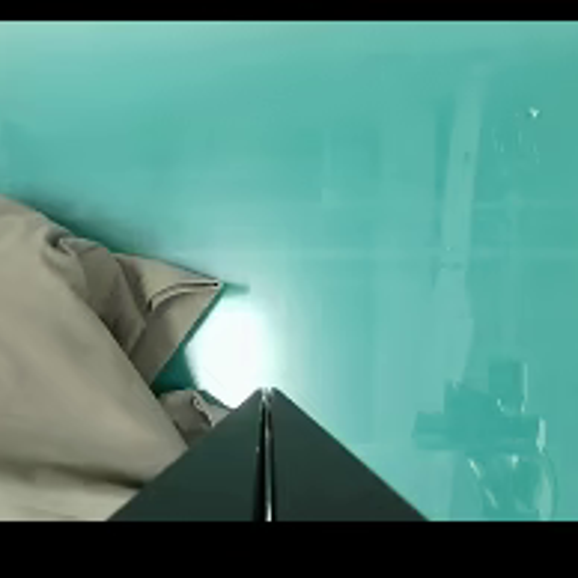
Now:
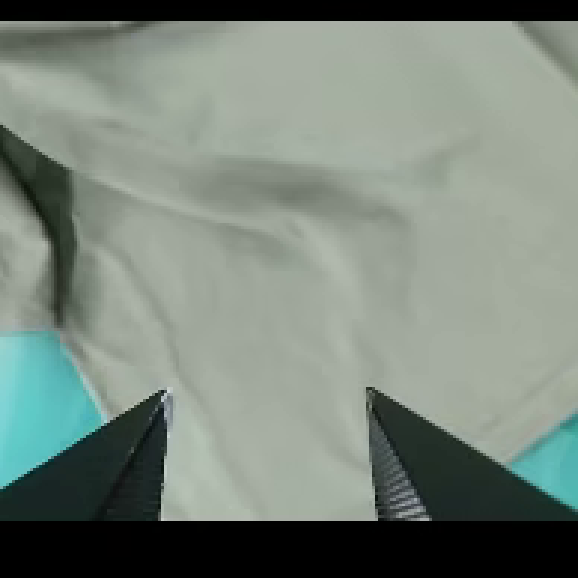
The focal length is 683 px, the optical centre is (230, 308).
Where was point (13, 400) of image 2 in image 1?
out of view
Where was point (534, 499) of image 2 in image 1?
on the gripper
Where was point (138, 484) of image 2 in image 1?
on the gripper
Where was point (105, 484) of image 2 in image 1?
on the gripper
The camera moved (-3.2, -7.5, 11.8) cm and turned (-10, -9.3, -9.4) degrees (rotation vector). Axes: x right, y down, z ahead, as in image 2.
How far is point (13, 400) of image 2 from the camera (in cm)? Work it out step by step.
Same point in image 1: out of view, so can't triangulate
Depth ≈ 48.9 cm
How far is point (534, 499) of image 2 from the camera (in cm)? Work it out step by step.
Same point in image 1: it moves with the camera, so can't triangulate
Depth ≈ 10.8 cm
